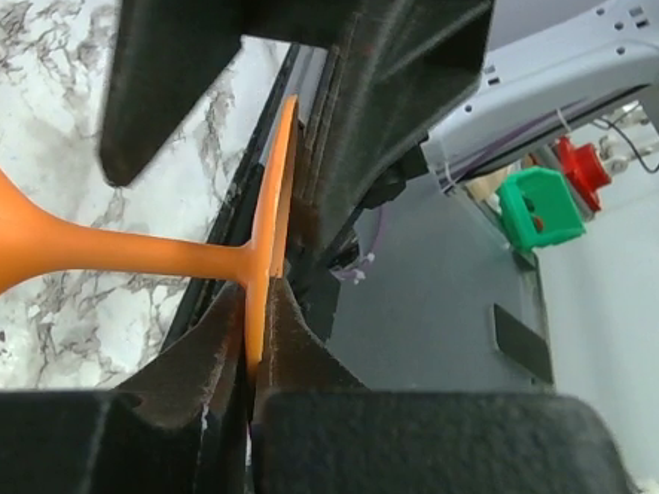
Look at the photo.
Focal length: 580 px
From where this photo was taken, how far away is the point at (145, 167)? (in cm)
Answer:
14.2 centimetres.
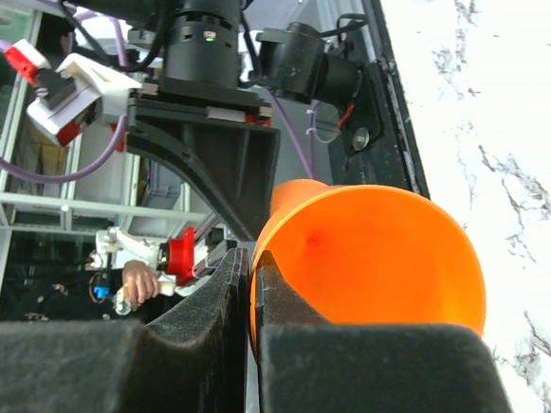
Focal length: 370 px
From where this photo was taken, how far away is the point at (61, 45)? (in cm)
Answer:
236.2 centimetres.
